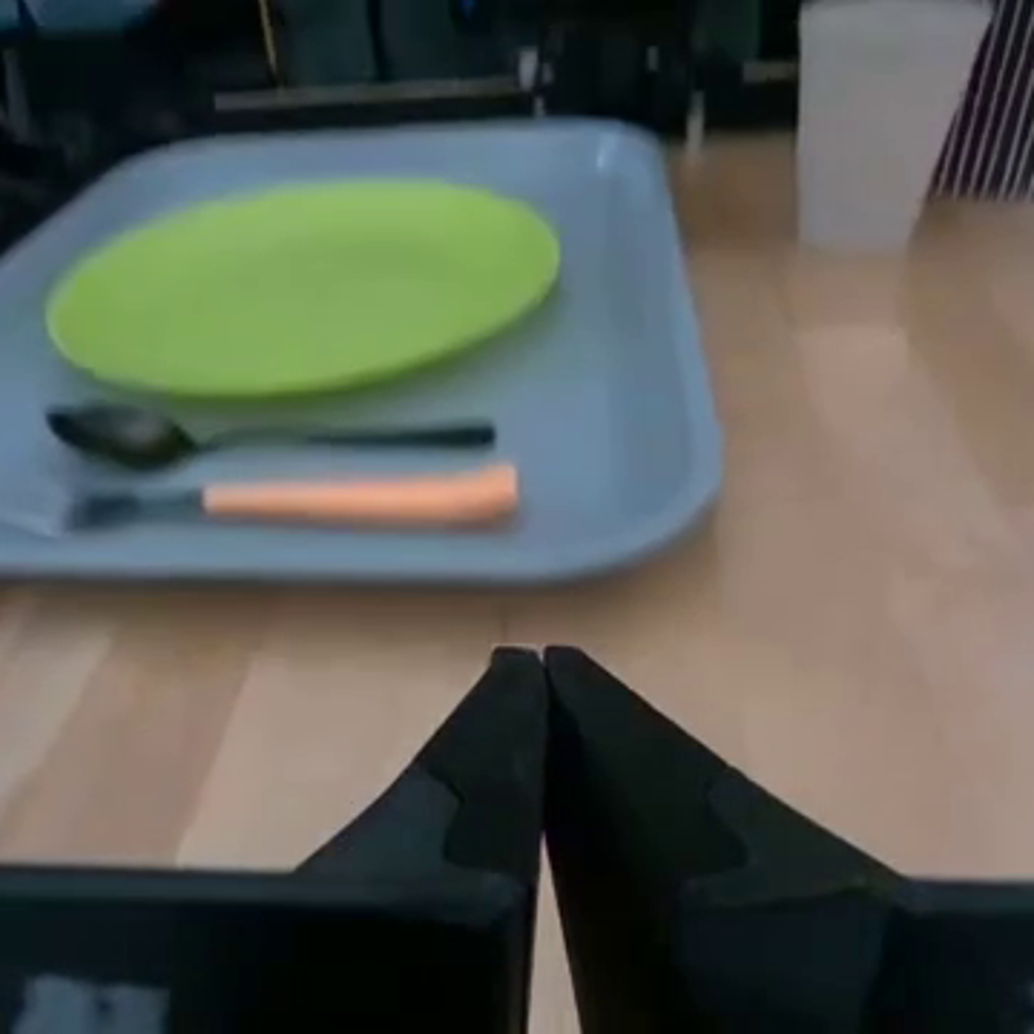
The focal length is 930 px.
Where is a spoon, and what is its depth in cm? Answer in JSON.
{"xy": [122, 435], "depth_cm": 35.2}
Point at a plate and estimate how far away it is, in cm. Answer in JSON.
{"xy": [294, 288], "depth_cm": 48.6}
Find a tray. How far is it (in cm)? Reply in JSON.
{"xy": [590, 377], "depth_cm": 40.6}
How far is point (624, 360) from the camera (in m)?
0.41
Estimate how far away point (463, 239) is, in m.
0.50
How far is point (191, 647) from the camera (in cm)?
29.5
